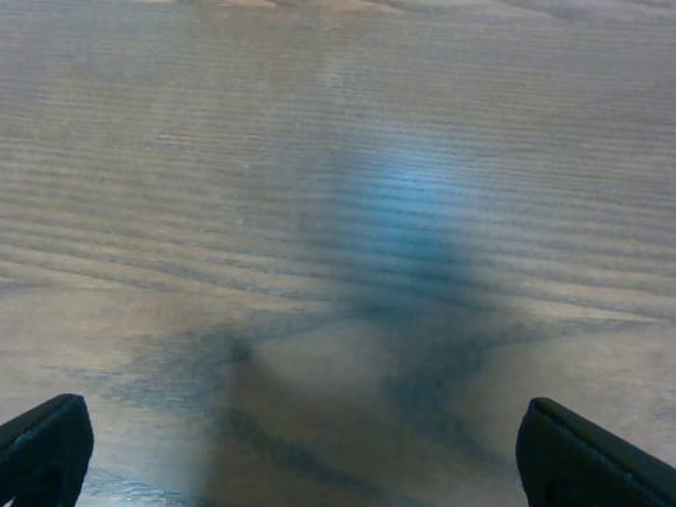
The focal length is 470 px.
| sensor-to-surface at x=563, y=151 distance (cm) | 23.6 |
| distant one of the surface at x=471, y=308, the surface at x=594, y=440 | surface at x=471, y=308 |
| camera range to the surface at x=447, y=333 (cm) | 19.3 |
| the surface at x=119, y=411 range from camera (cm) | 17.1 |
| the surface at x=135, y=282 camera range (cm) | 19.3 |
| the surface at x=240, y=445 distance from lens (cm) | 16.9 |
